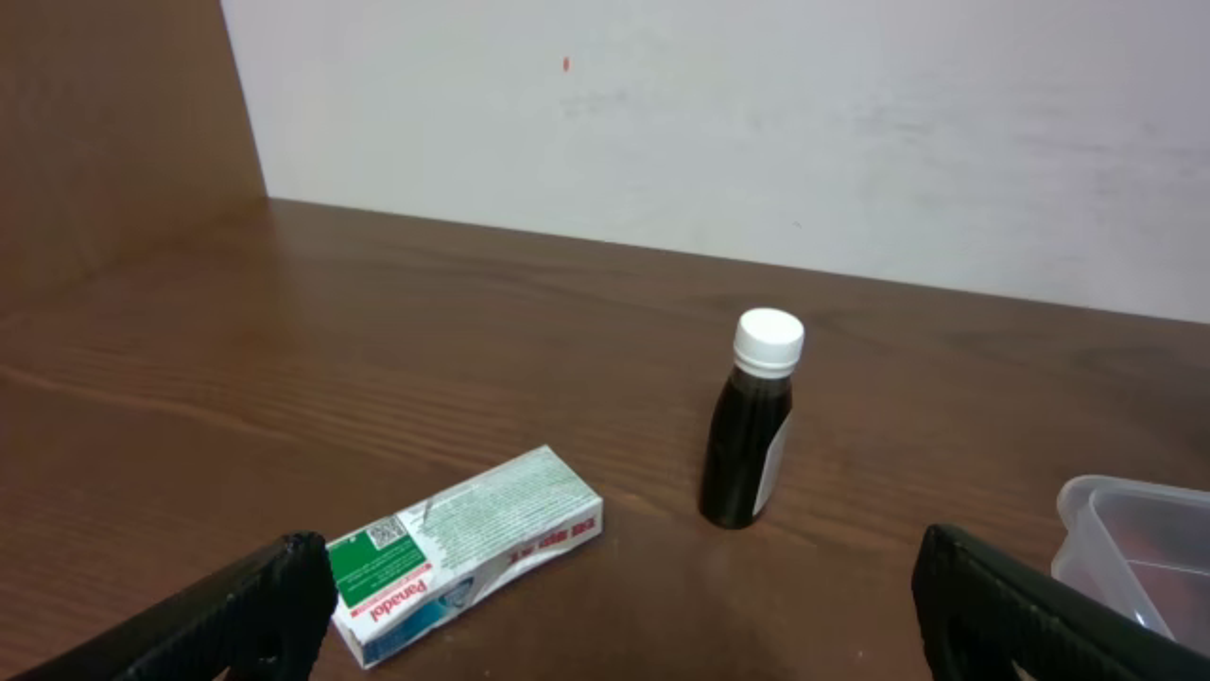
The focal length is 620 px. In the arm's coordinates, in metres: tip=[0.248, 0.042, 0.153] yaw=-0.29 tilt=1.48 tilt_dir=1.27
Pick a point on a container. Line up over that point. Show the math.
Container: at (1158, 568)
Spot straight below the gripper: below the picture
Gap right in the picture ≈ 0.210 m
Gap up in the picture ≈ 0.084 m
Picture right, in the arm's axes = (cos(yaw), sin(yaw)) = (cos(-0.29), sin(-0.29)) = (0.958, -0.286)
Picture up, in the arm's axes = (-sin(yaw), cos(yaw)) = (0.286, 0.958)
Move = gap right * picture right + gap up * picture up = 0.210 * (0.958, -0.286) + 0.084 * (0.286, 0.958) = (0.225, 0.020) m
New position = tip + move = (0.248, 0.042) + (0.225, 0.020) = (0.473, 0.062) m
Distance to move = sqrt(0.225^2 + 0.020^2) = 0.226 m
Lined up before the move (within 0.02 m)? 0.226 >= 0.02, so no
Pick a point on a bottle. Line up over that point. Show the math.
Bottle: at (749, 424)
Spot straight below the gripper: below the picture
Gap right in the picture ≈ 0.074 m
Gap up in the picture ≈ 0.162 m
Picture right, in the arm's axes = (cos(yaw), sin(yaw)) = (cos(-0.29), sin(-0.29)) = (0.958, -0.286)
Picture up, in the arm's axes = (-sin(yaw), cos(yaw)) = (0.286, 0.958)
Move = gap right * picture right + gap up * picture up = 0.074 * (0.958, -0.286) + 0.162 * (0.286, 0.958) = (0.117, 0.134) m
New position = tip + move = (0.248, 0.042) + (0.117, 0.134) = (0.365, 0.176) m
Distance to move = sqrt(0.117^2 + 0.134^2) = 0.178 m
Lined up before the move (within 0.02 m)? 0.178 >= 0.02, so no
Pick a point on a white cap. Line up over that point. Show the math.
White cap: at (770, 328)
Spot straight below the gripper: below the picture
Gap right in the picture ≈ 0.076 m
Gap up in the picture ≈ 0.173 m
Picture right, in the arm's axes = (cos(yaw), sin(yaw)) = (cos(-0.29), sin(-0.29)) = (0.958, -0.286)
Picture up, in the arm's axes = (-sin(yaw), cos(yaw)) = (0.286, 0.958)
Move = gap right * picture right + gap up * picture up = 0.076 * (0.958, -0.286) + 0.173 * (0.286, 0.958) = (0.122, 0.144) m
New position = tip + move = (0.248, 0.042) + (0.122, 0.144) = (0.370, 0.186) m
Distance to move = sqrt(0.122^2 + 0.144^2) = 0.189 m
Lined up before the move (within 0.02 m)? 0.189 >= 0.02, so no
